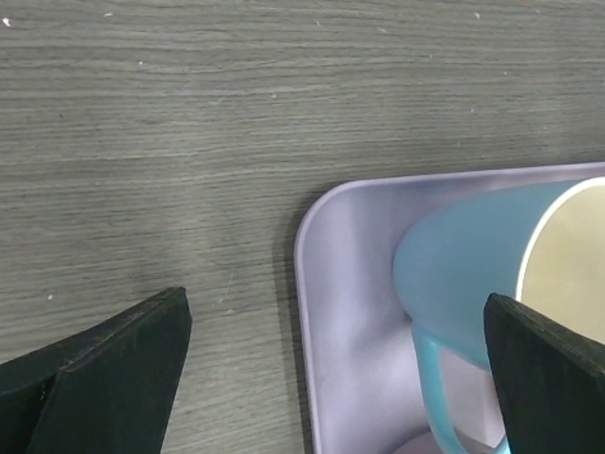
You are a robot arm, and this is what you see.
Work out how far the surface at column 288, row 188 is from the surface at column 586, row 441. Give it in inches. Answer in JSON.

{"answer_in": 6.9}

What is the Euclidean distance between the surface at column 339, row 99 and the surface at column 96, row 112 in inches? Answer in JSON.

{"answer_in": 4.3}

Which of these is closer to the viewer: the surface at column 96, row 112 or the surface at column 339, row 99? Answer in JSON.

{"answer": "surface at column 96, row 112"}

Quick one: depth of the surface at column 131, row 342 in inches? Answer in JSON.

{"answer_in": 4.3}

